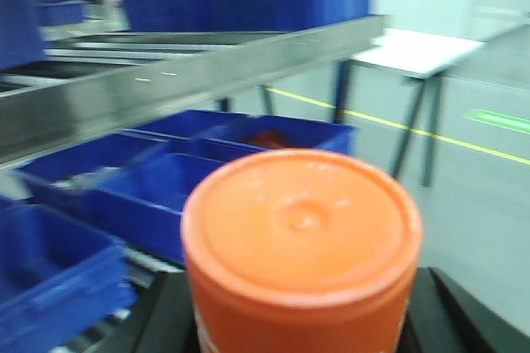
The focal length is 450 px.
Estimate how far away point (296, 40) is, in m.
1.05
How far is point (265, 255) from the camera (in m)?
0.08
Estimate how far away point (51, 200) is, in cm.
156.4
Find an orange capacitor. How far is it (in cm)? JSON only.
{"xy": [301, 275], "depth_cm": 7.6}
